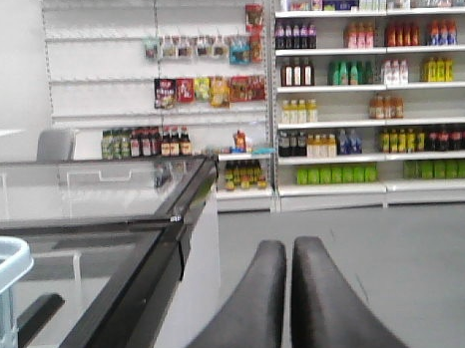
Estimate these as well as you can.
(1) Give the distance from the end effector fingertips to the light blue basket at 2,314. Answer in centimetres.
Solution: Approximately 39.1 cm.
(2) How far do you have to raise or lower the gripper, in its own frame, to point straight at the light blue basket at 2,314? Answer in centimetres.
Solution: 20.8 cm down.
